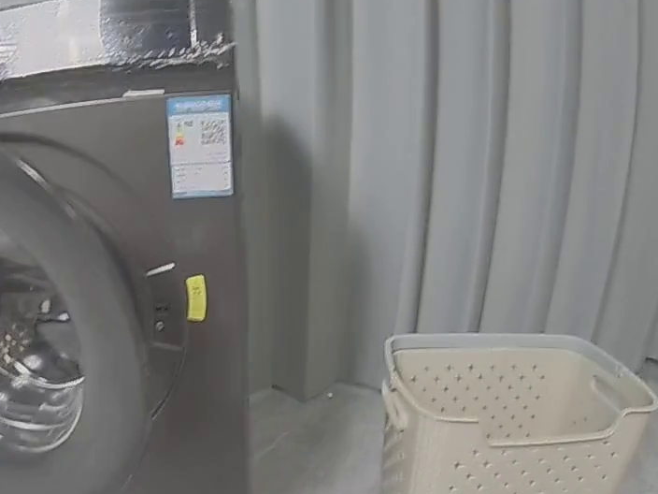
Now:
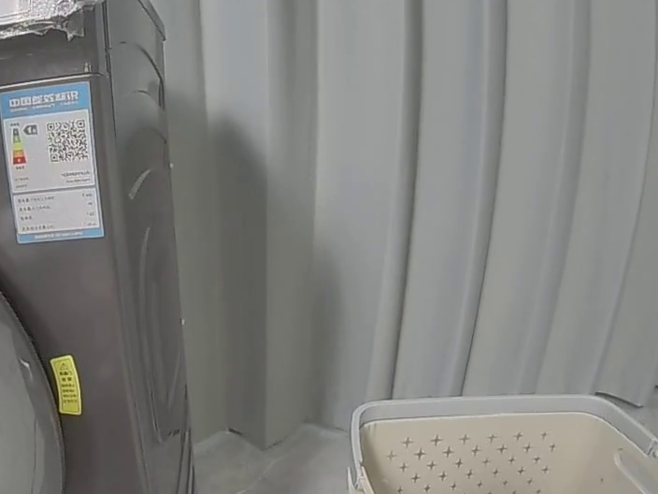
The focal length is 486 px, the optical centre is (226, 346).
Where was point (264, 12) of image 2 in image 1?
[311, 34]
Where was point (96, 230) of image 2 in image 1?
[228, 192]
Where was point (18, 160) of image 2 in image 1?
[178, 142]
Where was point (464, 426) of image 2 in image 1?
[470, 357]
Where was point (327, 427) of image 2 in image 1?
[357, 384]
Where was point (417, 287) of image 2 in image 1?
[433, 263]
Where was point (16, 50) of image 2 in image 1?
[180, 71]
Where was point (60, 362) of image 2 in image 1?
[192, 281]
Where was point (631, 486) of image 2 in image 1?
[603, 404]
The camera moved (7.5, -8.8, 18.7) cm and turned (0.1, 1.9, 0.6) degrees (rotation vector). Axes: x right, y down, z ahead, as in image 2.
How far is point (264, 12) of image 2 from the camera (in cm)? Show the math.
In image 1: (311, 34)
Lens distortion: too large to triangulate
Estimated depth: about 71.9 cm
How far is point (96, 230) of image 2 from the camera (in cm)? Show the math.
In image 1: (228, 192)
Lens distortion: small
Without the rotation = (228, 192) rotated by (-0.1, -1.9, -0.6) degrees = (210, 193)
Parallax in x = 210 - 96 = 114 px
Pixels from centre = 210 - 226 = -16 px
Depth = (focal length * move right - pixels from centre * move ahead) / parallax = (486 * 7.5 - (-16) * 18.7) / 114 = (3645 - (-299.2)) / 114 = 3944.2 / 114 = 34.6 cm
